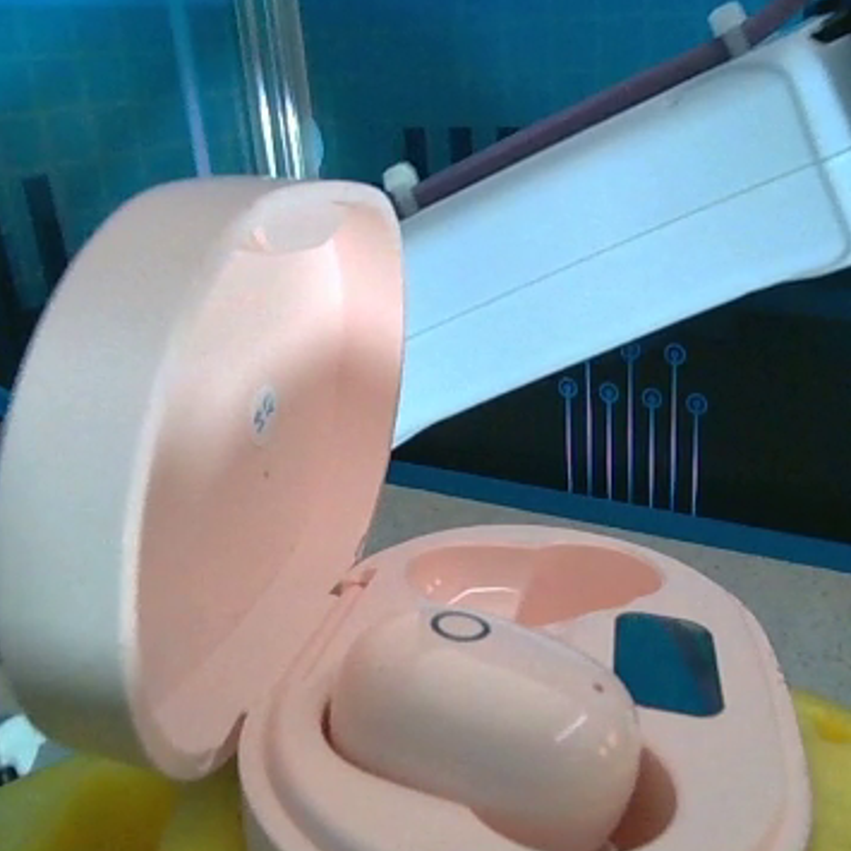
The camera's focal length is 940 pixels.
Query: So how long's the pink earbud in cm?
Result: 2.0 cm
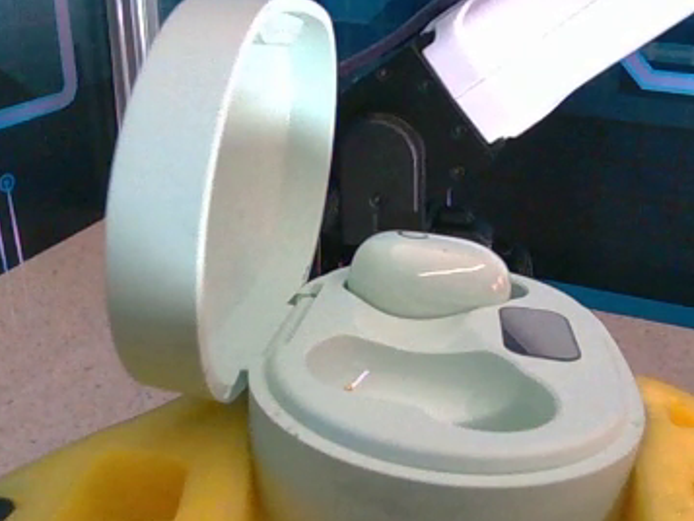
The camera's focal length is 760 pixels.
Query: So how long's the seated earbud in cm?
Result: 2.0 cm
